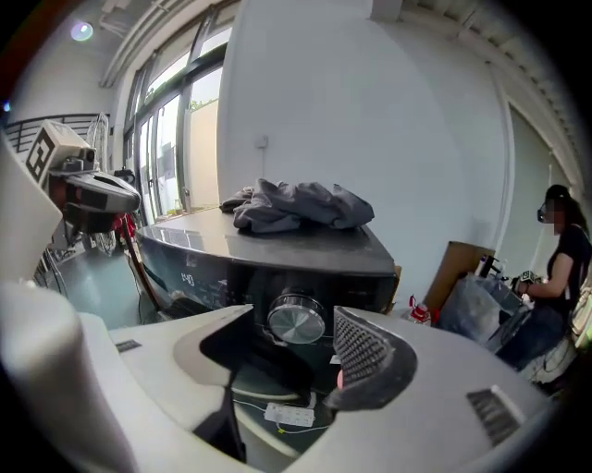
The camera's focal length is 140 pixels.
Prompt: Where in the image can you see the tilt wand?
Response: I can't see the tilt wand here.

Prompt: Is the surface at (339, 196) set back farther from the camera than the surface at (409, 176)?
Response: No.

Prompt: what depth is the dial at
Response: 12.9 centimetres.

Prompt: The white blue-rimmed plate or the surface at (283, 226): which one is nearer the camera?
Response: There isn't a white blue-rimmed plate in this view.

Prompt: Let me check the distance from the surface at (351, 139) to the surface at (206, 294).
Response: 90.7 centimetres.

